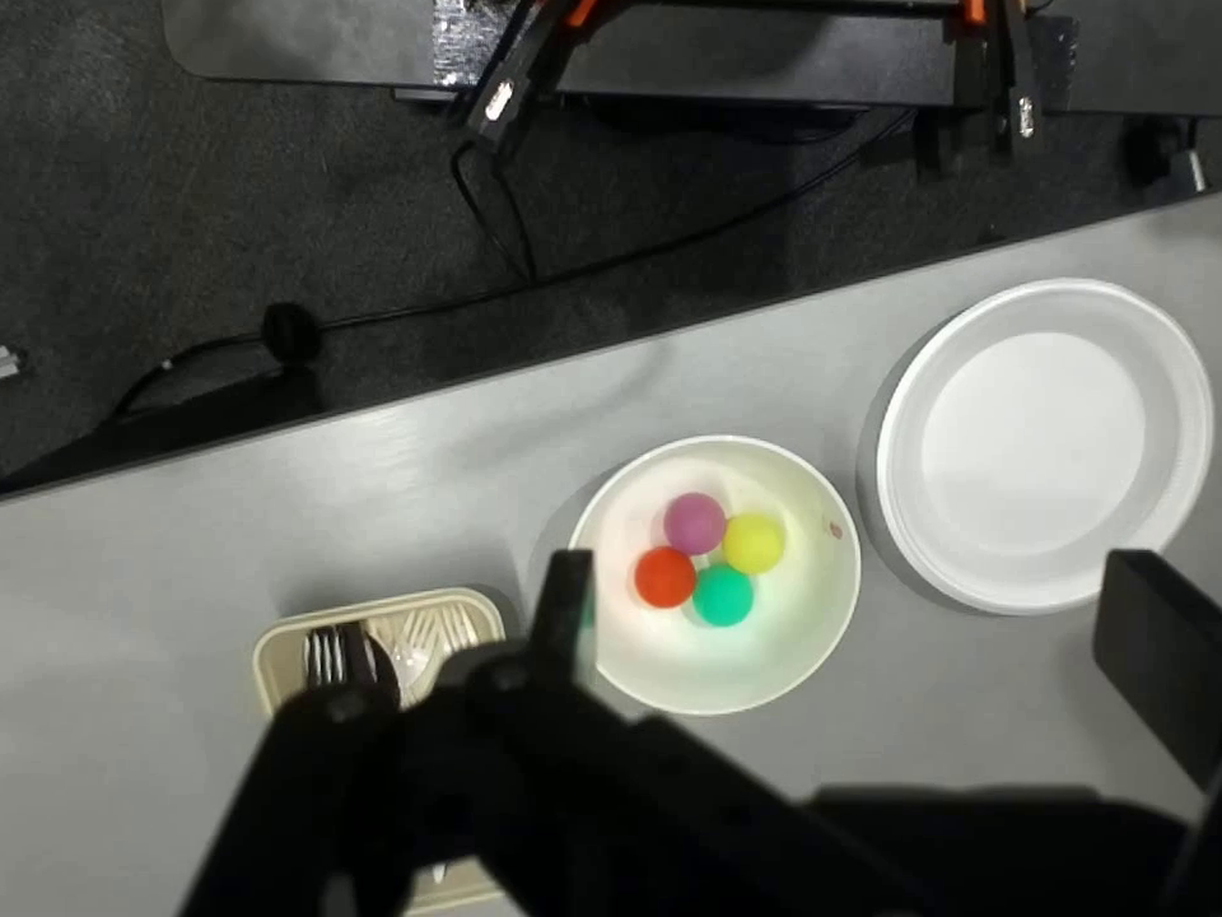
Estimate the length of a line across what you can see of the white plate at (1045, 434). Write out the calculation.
Physical span ≈ 22.2 cm
Edge pixels: (898, 547), (1188, 338)
Span in the image = √((1188 − 898)² + (547 − 338)²) = 357 px
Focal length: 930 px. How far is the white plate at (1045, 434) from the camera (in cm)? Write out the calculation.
Distance from the camera = focal length × physical span / span in the image = 930 × 22.2 / 357 = 57.8 cm
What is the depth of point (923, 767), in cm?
68.6
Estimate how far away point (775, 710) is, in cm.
66.6
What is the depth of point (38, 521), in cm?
59.1
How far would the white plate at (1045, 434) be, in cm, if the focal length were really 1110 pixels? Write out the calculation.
Distance from the camera = focal length × physical span / span in the image = 1110 × 22.2 / 357 = 69.0 cm
